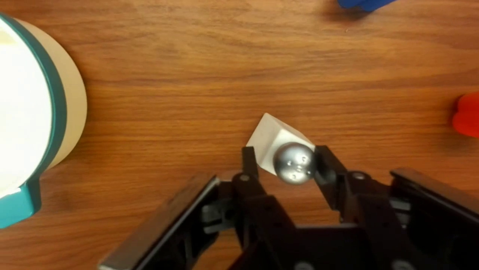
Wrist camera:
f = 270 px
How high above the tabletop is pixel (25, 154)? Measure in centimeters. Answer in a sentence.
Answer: It's 7.0 cm up.
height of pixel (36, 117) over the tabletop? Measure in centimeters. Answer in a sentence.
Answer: It's 6.9 cm up.
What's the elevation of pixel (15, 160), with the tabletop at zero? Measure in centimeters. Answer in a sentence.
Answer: It's 7.1 cm up.
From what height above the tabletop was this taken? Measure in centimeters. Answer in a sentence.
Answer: It's 23.7 cm up.
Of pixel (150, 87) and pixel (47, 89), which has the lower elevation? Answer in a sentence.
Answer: Pixel (150, 87) is lower.
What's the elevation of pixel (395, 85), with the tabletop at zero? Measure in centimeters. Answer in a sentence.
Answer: It's 0.0 cm up.
